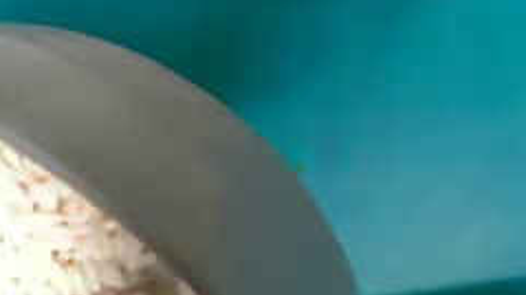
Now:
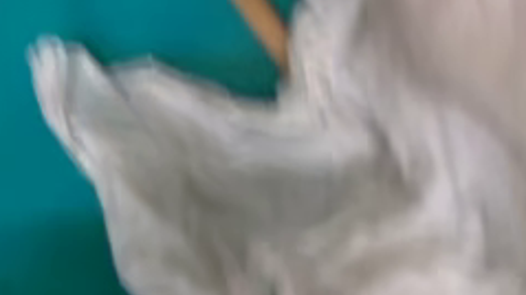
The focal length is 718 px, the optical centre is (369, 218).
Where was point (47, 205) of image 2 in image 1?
out of view
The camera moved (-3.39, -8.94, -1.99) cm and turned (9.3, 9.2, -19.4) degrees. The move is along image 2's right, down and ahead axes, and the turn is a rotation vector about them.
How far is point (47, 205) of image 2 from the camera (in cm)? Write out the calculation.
In image 1: out of view, so can't triangulate
Depth: about 19.2 cm
